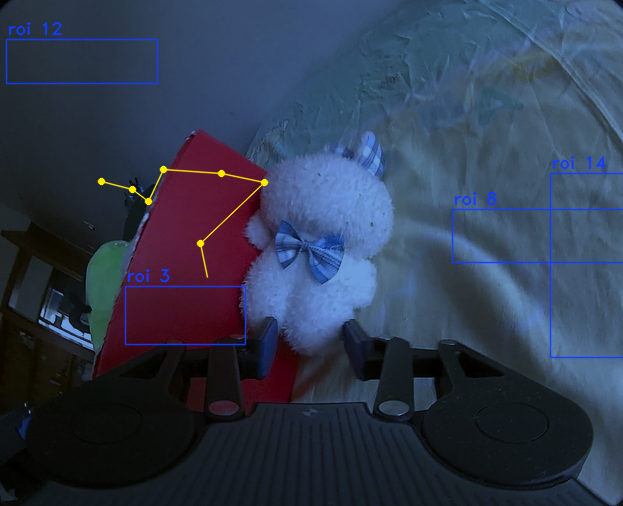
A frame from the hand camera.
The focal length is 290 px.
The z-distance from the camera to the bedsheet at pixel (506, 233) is 113 millimetres.
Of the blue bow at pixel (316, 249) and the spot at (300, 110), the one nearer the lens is the blue bow at pixel (316, 249).
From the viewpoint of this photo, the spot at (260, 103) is 576 millimetres away.
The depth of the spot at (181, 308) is 147 millimetres.
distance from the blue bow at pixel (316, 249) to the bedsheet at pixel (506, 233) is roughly 96 millimetres
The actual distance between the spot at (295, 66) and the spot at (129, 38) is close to 396 millimetres.
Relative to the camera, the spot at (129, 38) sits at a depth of 410 millimetres.
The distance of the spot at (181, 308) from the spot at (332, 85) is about 380 millimetres.
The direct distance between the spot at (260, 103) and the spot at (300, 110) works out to 196 millimetres.
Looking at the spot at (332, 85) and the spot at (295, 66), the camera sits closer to the spot at (332, 85).
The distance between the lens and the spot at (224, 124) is 642 millimetres.
